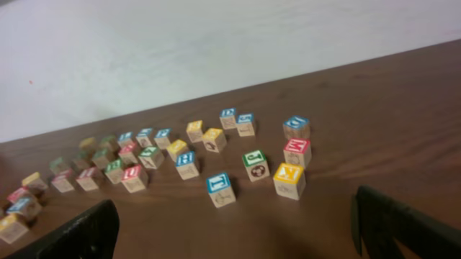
Measured sideways from the fingers, the position of the small pale wooden cube at (135,179) is 16 centimetres left.
The approach depth from the fingertips to the block at (220,191) is about 17 centimetres.
The gripper's remaining advance to be level with the small pale wooden cube at (135,179) is 24 centimetres.
The block at (220,191) lies to the gripper's left.
